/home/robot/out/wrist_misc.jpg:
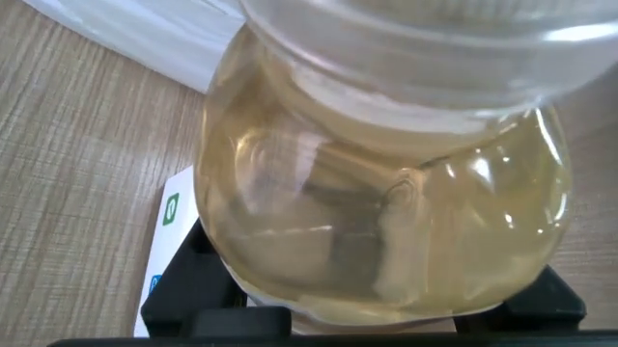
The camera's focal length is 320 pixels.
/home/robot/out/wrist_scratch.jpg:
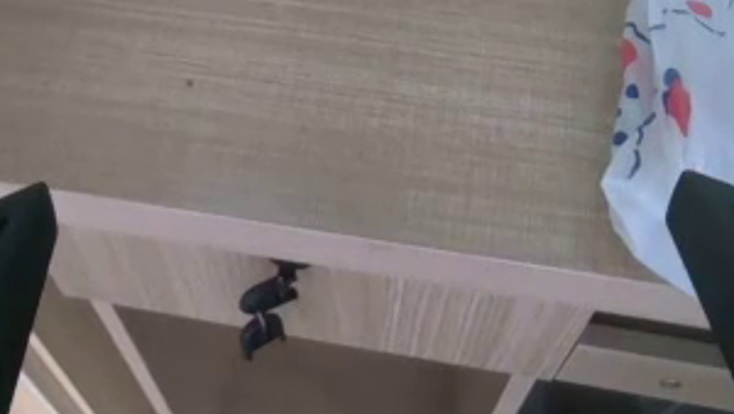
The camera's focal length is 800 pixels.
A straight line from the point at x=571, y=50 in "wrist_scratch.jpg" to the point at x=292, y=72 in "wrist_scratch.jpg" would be 0.13 m long.
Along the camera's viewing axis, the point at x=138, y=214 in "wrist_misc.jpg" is 0.17 m out.
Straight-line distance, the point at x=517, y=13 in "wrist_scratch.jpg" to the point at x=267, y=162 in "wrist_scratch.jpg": 0.14 m.
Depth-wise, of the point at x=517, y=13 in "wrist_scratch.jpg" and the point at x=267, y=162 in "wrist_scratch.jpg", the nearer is the point at x=267, y=162 in "wrist_scratch.jpg".
